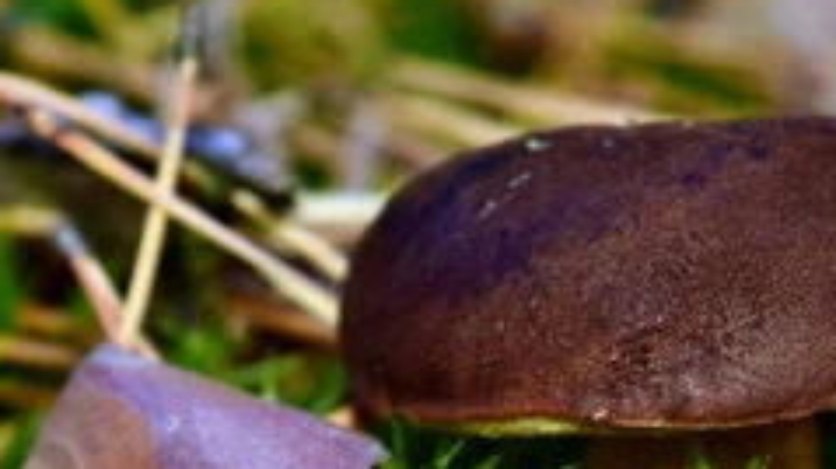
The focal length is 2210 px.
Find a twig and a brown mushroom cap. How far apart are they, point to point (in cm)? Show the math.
Twig: pixel (162, 187), depth ≈ 22.7 cm
Brown mushroom cap: pixel (676, 281), depth ≈ 17.6 cm
Difference across the image ≈ 5.3 cm
Depth difference = 22.7 − 17.6 = 5.1 cm
Distance = √(difference across the image² + depth difference²) = √(5.3² + 5.1²) = 7.4 cm
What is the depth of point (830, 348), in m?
0.17
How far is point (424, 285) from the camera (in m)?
0.19
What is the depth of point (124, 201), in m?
0.24
